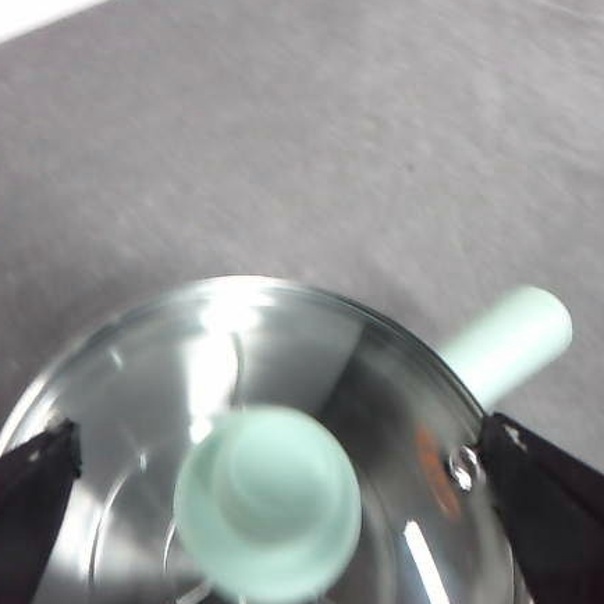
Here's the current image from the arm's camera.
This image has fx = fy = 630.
### Can you estimate how wide the knob actually is? In metres, please. Roughly is fine.
0.05

### I'd like the distance from the camera to the knob. In metres, please. Roughly is fine.
0.15

